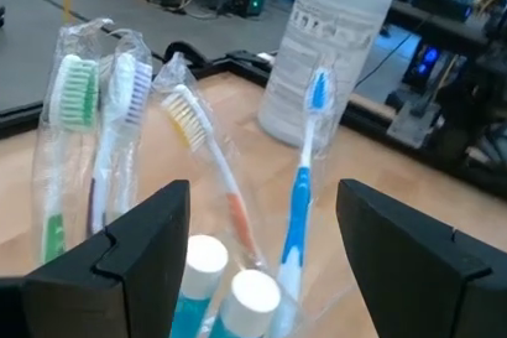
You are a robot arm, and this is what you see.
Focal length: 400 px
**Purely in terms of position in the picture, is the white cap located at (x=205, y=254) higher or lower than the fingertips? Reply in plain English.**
The white cap located at (x=205, y=254) is lower in the picture.

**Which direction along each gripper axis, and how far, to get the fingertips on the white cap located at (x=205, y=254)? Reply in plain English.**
Expressed in the hand's own frame, the displacement to the white cap located at (x=205, y=254) is 1.9 cm left, 6.2 cm down and 5.4 cm forward.

